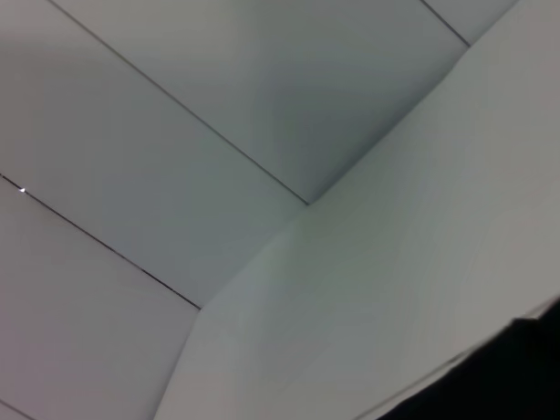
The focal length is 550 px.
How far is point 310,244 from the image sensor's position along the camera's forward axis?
92.0cm

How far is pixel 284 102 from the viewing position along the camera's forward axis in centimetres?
95.3

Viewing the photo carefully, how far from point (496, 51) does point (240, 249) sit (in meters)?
0.617

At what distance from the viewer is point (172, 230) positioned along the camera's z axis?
3.758ft

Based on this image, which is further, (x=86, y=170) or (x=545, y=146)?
(x=86, y=170)

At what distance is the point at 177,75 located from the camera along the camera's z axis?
94.9 cm

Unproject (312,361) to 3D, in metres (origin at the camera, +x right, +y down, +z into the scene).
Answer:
(0.037, 0.175, 0.639)

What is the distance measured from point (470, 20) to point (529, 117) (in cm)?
34.1

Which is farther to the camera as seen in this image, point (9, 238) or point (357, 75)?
point (9, 238)

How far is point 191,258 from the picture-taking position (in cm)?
118.4

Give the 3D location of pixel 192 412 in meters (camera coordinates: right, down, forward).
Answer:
(-0.138, 0.321, 0.882)

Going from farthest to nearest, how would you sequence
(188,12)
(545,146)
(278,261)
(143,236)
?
(143,236)
(278,261)
(188,12)
(545,146)

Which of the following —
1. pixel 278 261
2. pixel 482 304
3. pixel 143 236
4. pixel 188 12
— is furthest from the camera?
pixel 143 236

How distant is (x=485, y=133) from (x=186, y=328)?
809mm

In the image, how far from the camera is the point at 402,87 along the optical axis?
0.918m

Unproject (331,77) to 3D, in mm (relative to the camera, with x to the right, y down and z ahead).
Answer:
(85, -220, 919)

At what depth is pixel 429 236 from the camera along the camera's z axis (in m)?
0.598

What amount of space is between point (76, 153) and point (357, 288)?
66.1 centimetres

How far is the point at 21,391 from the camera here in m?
0.941

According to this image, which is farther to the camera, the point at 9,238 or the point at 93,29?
the point at 9,238

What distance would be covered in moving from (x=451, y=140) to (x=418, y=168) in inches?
2.32

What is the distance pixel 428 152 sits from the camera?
0.749 meters

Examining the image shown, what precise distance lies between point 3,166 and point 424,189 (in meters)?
0.839
